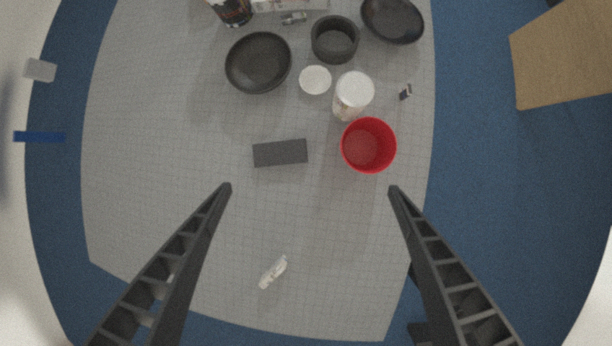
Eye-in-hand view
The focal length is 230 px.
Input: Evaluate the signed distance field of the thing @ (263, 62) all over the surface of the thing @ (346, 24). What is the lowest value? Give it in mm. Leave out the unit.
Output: 42
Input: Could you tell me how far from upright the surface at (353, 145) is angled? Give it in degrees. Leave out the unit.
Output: 90
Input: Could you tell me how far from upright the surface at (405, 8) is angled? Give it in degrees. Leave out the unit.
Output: 48
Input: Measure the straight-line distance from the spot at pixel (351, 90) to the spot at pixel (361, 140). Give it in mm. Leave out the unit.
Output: 148
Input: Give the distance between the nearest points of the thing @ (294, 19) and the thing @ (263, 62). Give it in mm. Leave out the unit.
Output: 45
